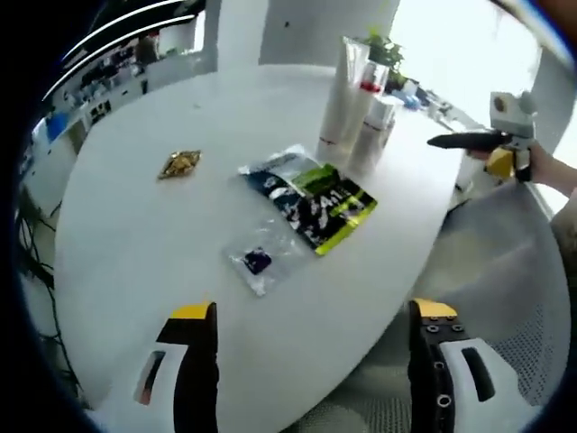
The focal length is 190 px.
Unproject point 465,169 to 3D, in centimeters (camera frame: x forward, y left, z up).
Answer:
(142.0, -166.0, 54.8)

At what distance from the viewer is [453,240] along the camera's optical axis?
23.9 cm

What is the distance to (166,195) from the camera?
0.656ft

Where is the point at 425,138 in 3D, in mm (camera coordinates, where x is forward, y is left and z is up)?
(472, -371, 260)

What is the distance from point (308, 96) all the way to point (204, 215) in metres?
0.476

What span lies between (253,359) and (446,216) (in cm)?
35.1

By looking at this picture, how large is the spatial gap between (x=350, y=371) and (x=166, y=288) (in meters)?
0.185

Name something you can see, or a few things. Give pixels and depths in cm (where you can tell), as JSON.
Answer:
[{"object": "small gold wrapper", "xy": [180, 163], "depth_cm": 23.5}, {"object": "tall white tube", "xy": [338, 104], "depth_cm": 21.1}, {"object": "white worktop", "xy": [135, 225]}, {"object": "small clear sachet", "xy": [258, 261]}]

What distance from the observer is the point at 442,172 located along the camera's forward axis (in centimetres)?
35.6

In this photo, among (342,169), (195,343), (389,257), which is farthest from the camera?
(342,169)

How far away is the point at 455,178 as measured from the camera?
1.188ft

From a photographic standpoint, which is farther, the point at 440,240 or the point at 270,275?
the point at 440,240

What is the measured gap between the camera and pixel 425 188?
29.7 cm

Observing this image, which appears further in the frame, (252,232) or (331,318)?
(252,232)

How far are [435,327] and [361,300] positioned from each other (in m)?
0.107

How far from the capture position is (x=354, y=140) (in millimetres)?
285

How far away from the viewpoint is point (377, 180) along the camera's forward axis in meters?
0.278

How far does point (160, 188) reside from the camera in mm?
205
